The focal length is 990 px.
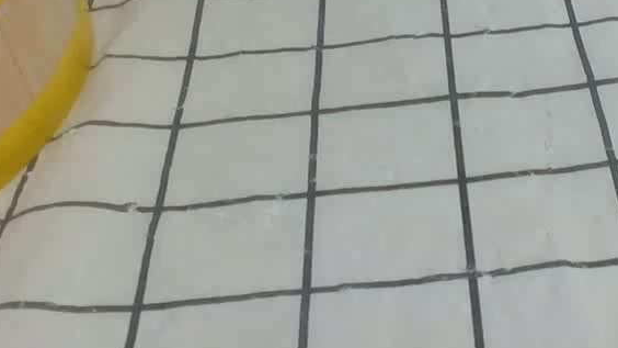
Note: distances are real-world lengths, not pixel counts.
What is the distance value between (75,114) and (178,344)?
0.117 m

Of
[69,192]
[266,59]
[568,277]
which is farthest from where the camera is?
[266,59]

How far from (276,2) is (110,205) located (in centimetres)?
12.0

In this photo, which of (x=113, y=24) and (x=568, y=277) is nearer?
(x=568, y=277)

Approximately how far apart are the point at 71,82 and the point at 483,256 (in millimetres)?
167

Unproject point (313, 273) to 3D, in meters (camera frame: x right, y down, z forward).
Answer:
(0.002, 0.030, 0.297)

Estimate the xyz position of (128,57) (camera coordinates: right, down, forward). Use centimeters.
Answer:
(-6.7, -4.4, 39.1)

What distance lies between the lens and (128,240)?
1.052 feet

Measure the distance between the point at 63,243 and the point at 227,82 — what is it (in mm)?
87

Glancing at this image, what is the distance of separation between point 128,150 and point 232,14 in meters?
0.083

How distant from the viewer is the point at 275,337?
0.926 ft

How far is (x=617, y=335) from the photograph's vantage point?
0.853 ft

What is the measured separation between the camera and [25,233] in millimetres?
330

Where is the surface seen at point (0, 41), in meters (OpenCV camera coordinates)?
(-0.096, -0.042, 0.332)

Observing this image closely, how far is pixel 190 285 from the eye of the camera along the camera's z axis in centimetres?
30.2

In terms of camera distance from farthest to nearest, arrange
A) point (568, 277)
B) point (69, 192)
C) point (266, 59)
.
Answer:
1. point (266, 59)
2. point (69, 192)
3. point (568, 277)

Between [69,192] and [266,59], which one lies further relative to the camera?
[266,59]

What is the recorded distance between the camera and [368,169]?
1.069 feet

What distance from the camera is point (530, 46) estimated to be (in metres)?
0.359

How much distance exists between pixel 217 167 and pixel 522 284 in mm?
114

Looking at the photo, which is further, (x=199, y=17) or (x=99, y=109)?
(x=199, y=17)

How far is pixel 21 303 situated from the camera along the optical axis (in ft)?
1.012

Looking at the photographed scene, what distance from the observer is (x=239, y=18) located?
0.403 meters
